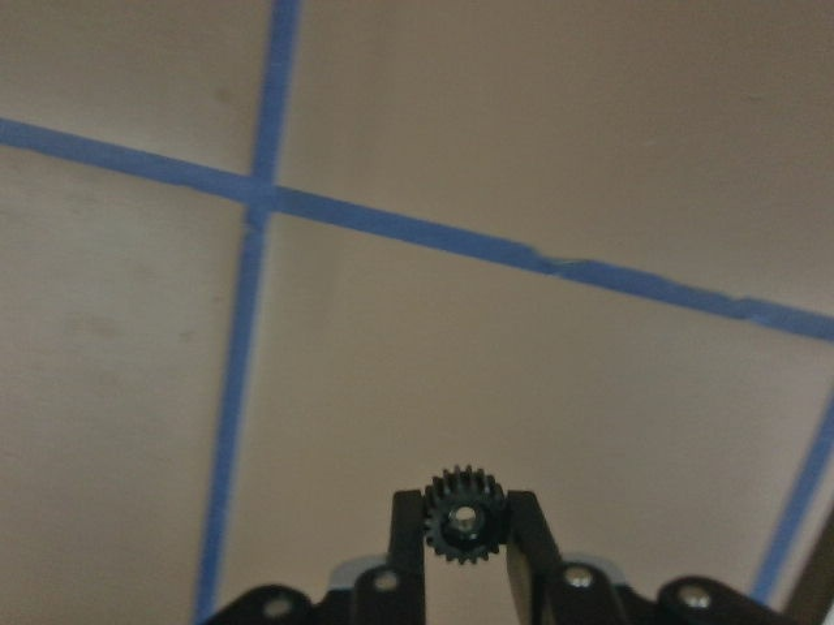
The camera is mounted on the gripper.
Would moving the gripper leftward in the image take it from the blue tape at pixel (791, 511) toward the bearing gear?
Yes.
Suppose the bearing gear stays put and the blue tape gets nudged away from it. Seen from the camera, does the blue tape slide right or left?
Right.
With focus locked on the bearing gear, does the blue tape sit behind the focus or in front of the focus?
Behind the focus.
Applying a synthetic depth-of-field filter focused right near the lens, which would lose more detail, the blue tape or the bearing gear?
The blue tape.
